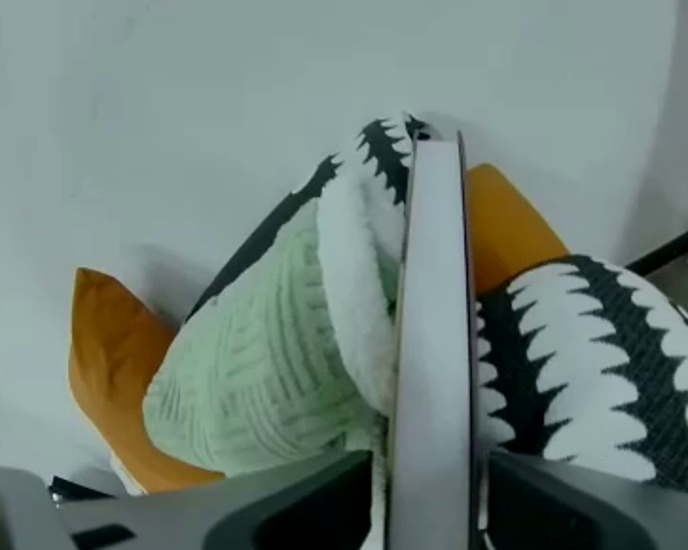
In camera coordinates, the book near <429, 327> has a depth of 4.0 inches.
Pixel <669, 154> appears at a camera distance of 10.3 inches.
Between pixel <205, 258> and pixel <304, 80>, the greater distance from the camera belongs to pixel <205, 258>.
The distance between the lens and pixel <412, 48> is 10.8 inches.
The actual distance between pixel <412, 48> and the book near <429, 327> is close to 12.7 inches.
